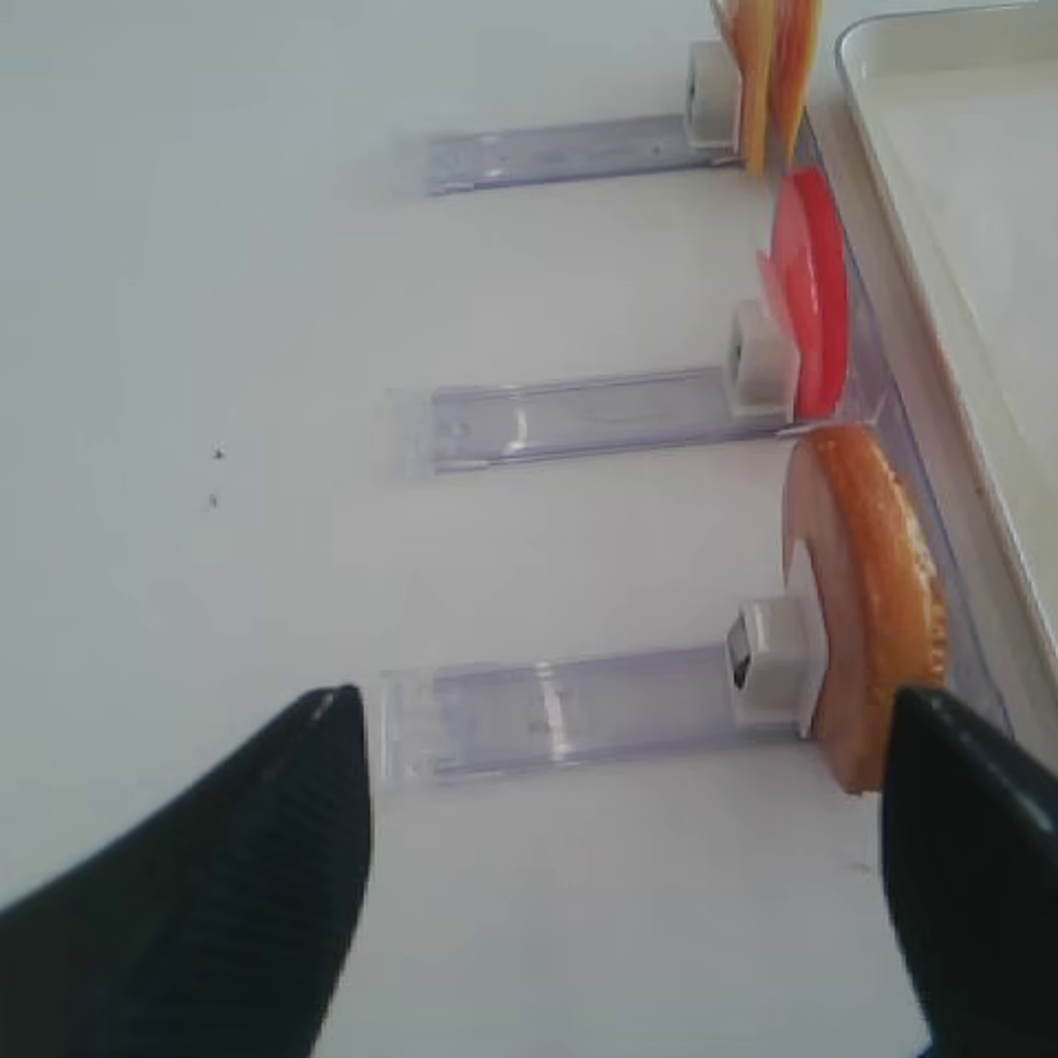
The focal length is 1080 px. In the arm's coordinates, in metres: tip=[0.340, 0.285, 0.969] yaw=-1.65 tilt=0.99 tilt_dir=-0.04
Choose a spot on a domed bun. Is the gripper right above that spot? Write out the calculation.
Domed bun: at (860, 607)
Spot straight below the gripper: (673, 1026)
Gap right in the image ≈ 0.048 m
Gap up in the image ≈ 0.073 m
Image right, in the arm's axes = (cos(yaw), sin(yaw)) = (cos(-1.65), sin(-1.65)) = (-0.079, -0.997)
Image up, in the arm's axes = (-sin(yaw), cos(yaw)) = (0.997, -0.079)
Move = gap right × image right + gap up × image up = 0.048 × (-0.079, -0.997) + 0.073 × (0.997, -0.079) = (0.069, -0.054) m
New position = tip + move = (0.340, 0.285) + (0.069, -0.054) = (0.409, 0.231) m
Length of the move = √(0.069² + (-0.054)²) = 0.088 m
Lined up (within 0.02 m)? 0.088 ≥ 0.02, so no
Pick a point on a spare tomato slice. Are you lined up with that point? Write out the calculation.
Spare tomato slice: at (812, 292)
Spot straight below the gripper: (673, 1026)
Gap right in the image ≈ 0.053 m
Gap up in the image ≈ 0.193 m
Image right, in the arm's axes = (cos(yaw), sin(yaw)) = (cos(-1.65), sin(-1.65)) = (-0.079, -0.997)
Image up, in the arm's axes = (-sin(yaw), cos(yaw)) = (0.997, -0.079)
Move = gap right × image right + gap up × image up = 0.053 × (-0.079, -0.997) + 0.193 × (0.997, -0.079) = (0.188, -0.068) m
New position = tip + move = (0.340, 0.285) + (0.188, -0.068) = (0.528, 0.217) m
Length of the move = √(0.188² + (-0.068)²) = 0.200 m
Lined up (within 0.02 m)? 0.200 ≥ 0.02, so no
